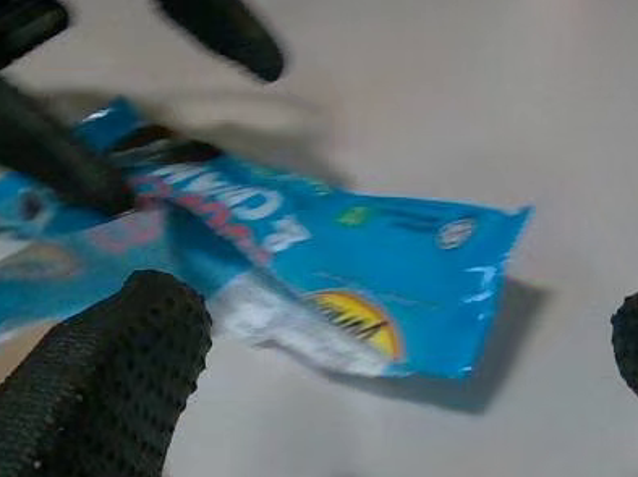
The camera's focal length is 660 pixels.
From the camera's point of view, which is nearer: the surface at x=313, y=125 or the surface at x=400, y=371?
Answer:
The surface at x=400, y=371 sits closer.
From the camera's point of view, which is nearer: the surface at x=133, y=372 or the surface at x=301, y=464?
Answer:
The surface at x=133, y=372 sits closer.
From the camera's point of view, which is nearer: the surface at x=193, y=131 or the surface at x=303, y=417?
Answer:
The surface at x=303, y=417 sits closer.
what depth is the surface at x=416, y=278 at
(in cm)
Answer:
Roughly 19.7 cm from the viewpoint.
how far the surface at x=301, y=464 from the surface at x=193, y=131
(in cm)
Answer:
I'd say 17.3 cm.
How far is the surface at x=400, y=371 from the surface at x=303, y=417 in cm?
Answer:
My estimate is 2.9 cm.
